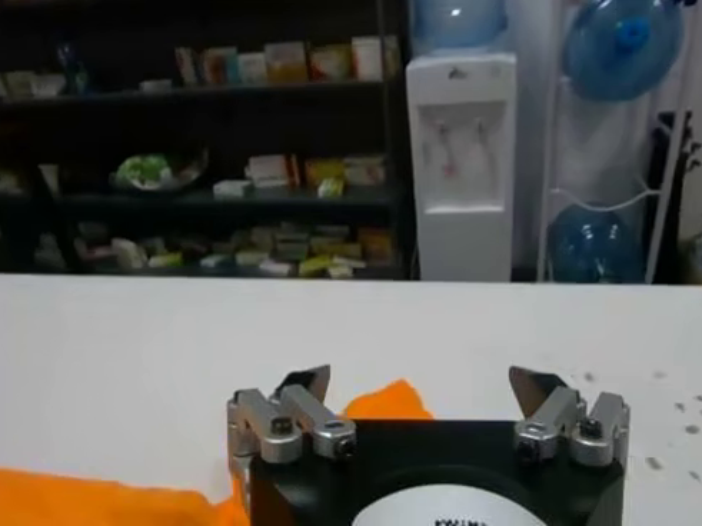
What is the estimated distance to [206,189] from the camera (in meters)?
1.883

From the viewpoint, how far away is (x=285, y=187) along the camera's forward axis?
1.801m

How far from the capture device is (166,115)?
1.940 metres

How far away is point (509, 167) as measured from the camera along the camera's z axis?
133.5 centimetres

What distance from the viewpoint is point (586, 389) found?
0.309m

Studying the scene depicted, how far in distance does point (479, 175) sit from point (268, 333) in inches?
43.71

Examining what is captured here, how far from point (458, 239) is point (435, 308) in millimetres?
1095

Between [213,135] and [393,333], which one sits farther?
[213,135]

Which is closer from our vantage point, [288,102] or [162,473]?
[162,473]

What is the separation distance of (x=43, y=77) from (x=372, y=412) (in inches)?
84.52

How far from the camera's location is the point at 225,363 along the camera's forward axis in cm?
39.6

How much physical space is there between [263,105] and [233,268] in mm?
653

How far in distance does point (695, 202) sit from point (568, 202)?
46.3 centimetres

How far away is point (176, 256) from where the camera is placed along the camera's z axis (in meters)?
2.076

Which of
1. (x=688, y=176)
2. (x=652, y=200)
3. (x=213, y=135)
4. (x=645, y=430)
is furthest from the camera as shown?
(x=213, y=135)

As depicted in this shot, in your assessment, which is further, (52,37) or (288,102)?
(52,37)

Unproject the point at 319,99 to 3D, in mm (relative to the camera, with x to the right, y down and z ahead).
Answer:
(-112, -600, 1738)

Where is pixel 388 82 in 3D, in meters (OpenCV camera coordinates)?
(0.112, -0.532, 1.374)

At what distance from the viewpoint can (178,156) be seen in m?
1.977

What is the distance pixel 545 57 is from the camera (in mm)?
1473

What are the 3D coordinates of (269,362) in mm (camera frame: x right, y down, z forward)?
(-65, 81, 389)

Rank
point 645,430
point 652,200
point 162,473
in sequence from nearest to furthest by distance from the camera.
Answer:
point 645,430 → point 162,473 → point 652,200

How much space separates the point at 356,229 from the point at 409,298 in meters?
1.512
